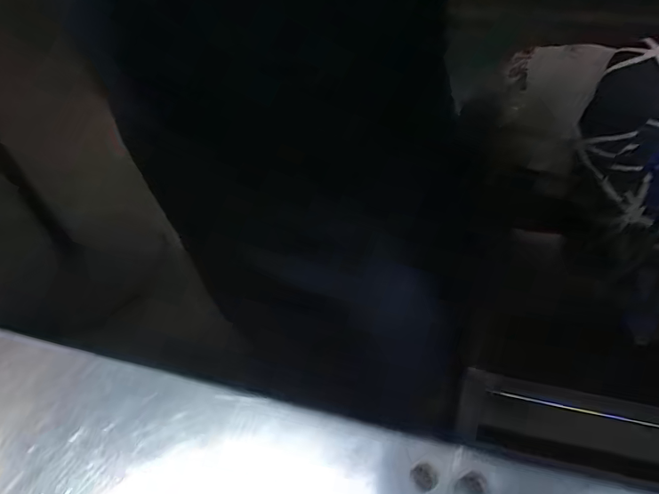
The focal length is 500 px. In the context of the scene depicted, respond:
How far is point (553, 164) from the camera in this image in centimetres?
51.7

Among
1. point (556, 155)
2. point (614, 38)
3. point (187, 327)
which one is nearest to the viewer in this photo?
point (556, 155)

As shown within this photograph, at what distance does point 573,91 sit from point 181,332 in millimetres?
974

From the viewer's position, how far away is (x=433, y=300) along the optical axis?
0.556 m

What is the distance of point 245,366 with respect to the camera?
26.57 inches

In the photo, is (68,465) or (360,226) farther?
(360,226)

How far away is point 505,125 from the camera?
560mm

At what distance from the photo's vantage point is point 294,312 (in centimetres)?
68.2

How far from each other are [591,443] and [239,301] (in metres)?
0.741

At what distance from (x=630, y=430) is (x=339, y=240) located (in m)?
0.640

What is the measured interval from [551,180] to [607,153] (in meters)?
0.071

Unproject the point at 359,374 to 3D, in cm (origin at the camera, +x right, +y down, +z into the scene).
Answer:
(3.6, 15.1, 58.5)

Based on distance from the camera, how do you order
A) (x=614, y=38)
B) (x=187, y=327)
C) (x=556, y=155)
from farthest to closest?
1. (x=187, y=327)
2. (x=614, y=38)
3. (x=556, y=155)

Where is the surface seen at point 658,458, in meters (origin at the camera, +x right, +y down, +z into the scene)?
(0.511, 0.329, 0.730)

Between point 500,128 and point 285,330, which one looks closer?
point 500,128

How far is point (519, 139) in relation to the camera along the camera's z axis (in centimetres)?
54.5

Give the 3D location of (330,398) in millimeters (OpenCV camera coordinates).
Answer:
(1, 182, 595)

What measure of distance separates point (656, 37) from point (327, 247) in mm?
499

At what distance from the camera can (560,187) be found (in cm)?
50.0

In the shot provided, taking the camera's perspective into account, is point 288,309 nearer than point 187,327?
Yes

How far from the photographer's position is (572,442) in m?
0.990

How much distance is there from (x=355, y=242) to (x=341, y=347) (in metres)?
0.146

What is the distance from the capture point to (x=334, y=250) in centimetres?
68.9
